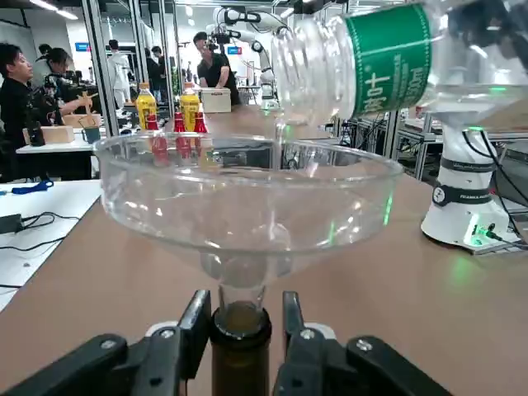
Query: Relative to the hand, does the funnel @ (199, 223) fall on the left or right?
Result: For the funnel @ (199, 223), it's left.
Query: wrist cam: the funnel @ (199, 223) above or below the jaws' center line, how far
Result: The funnel @ (199, 223) is 0.051 m up.
